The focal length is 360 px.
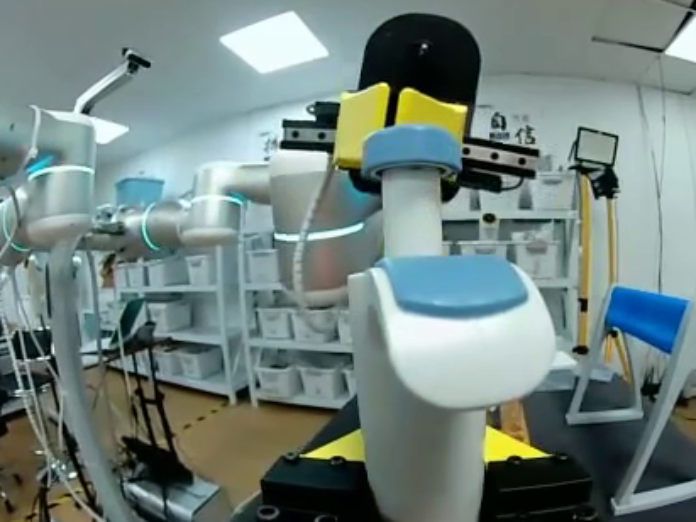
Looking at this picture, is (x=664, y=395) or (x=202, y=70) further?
(x=202, y=70)

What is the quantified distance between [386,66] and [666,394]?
406 mm

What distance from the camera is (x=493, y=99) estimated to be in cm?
248.3

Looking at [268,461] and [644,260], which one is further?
[644,260]

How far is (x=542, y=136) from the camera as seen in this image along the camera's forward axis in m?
2.342

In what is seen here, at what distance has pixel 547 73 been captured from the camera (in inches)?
90.41

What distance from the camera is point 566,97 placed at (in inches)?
89.10

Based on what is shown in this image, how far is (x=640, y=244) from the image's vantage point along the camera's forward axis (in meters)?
2.039

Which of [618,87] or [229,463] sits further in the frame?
[618,87]

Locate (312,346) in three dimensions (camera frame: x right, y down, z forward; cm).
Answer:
(-25.8, 58.1, 242.6)

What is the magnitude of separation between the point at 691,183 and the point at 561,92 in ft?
4.462

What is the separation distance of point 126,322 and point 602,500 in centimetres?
183.3

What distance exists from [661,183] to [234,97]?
12.403 feet

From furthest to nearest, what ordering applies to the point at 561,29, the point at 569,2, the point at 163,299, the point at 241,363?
the point at 163,299, the point at 241,363, the point at 561,29, the point at 569,2

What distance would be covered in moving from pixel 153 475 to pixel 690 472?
1.524 m

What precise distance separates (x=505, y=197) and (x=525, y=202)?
155mm

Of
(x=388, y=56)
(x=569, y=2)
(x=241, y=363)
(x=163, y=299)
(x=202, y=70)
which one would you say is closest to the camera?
(x=388, y=56)

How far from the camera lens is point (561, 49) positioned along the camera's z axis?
1928 mm

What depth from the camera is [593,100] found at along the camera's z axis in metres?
2.178

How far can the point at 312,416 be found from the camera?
2.415 meters

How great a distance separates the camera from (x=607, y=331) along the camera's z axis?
500 millimetres

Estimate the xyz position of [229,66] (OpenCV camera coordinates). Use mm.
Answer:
(-1033, -1551, 2484)

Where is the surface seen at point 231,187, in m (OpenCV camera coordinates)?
(-0.269, -0.167, 0.772)
